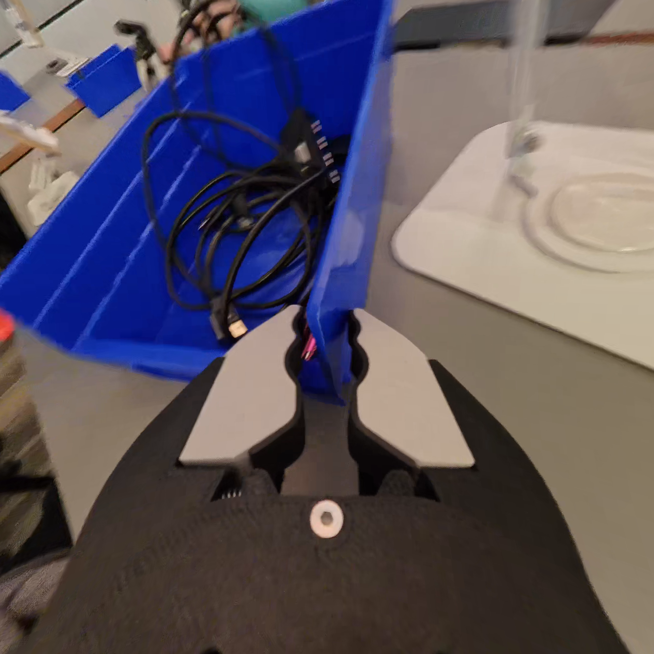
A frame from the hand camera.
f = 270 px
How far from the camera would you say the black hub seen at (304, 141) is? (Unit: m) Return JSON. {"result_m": 0.233}
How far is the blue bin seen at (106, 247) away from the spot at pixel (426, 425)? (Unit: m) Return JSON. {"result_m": 0.252}
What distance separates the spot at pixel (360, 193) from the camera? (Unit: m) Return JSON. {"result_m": 0.142}
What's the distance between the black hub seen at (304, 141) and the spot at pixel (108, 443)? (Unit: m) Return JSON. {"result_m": 0.292}
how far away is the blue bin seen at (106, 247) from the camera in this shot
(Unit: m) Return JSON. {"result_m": 0.208}
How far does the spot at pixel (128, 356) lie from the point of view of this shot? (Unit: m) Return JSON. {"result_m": 0.167}
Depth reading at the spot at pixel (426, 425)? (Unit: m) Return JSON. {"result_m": 0.072}
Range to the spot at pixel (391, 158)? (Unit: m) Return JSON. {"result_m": 0.266}
